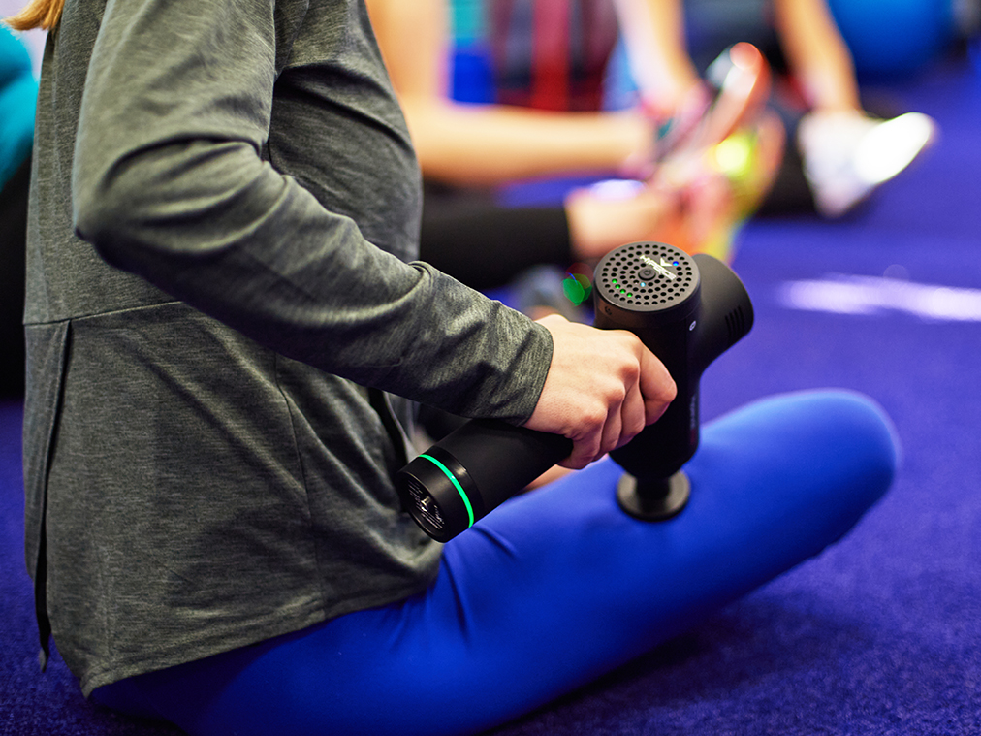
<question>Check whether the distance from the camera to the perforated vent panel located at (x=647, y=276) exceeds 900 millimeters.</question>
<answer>No</answer>
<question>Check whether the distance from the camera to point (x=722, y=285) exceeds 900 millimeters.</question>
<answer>No</answer>
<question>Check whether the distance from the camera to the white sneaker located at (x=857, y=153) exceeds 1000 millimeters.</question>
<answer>Yes</answer>
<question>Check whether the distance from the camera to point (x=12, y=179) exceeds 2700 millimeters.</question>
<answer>No</answer>
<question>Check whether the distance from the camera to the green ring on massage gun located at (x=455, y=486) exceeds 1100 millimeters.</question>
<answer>No</answer>
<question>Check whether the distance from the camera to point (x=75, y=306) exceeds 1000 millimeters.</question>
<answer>No</answer>
